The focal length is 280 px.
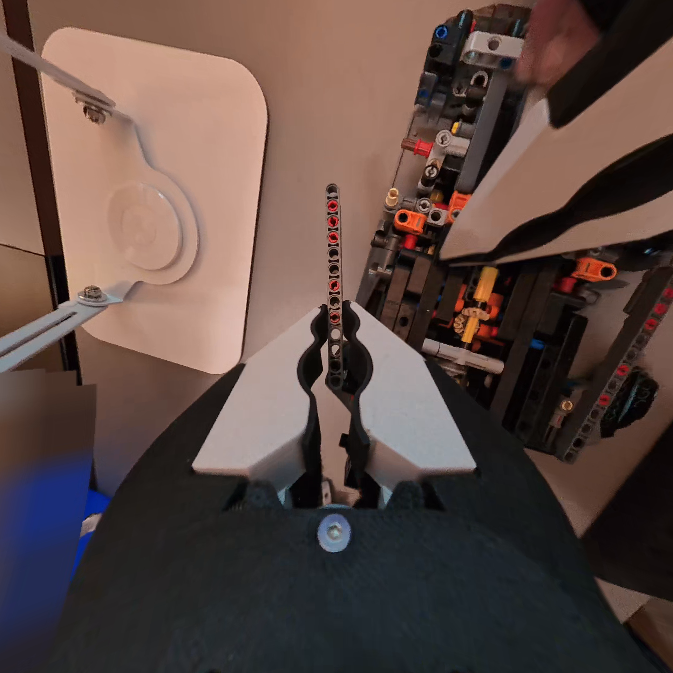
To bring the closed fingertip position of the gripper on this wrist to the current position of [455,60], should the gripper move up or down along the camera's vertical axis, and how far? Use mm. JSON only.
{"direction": "up", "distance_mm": 112}

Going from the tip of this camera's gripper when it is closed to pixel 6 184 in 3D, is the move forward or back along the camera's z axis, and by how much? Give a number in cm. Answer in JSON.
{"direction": "forward", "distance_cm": 8.4}

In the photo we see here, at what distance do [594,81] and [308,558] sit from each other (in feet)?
0.358

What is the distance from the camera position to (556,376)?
135 mm

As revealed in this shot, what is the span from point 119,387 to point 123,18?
0.291 meters

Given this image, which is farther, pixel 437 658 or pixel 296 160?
pixel 296 160

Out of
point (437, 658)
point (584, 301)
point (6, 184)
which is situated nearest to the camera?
point (437, 658)

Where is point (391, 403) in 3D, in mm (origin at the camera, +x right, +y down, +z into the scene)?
(16, 19, 79)

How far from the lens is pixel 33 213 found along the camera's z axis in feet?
0.787

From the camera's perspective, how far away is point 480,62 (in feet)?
0.416

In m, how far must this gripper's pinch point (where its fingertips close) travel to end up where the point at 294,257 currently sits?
0.082

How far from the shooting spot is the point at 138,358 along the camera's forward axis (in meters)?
0.272

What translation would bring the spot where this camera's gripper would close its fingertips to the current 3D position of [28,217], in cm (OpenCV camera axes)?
(-26.5, -8.7, 9.1)

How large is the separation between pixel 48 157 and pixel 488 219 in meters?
0.322

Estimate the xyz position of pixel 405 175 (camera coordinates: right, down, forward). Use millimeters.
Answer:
(45, -104, 182)

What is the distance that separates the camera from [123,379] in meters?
0.284

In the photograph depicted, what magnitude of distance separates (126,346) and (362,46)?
0.295 m

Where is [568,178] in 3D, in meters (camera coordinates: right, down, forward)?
(0.064, -0.044, 0.078)

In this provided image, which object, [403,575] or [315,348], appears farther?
[315,348]

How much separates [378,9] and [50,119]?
0.785 feet

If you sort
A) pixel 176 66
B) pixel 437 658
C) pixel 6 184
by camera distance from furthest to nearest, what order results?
pixel 6 184, pixel 176 66, pixel 437 658

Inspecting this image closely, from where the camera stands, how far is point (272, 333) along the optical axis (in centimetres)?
23.7

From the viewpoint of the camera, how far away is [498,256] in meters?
0.111

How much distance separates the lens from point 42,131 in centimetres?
21.6

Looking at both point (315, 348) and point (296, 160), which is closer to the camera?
point (315, 348)

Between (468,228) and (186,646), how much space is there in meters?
0.129

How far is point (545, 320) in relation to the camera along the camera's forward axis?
0.435 feet
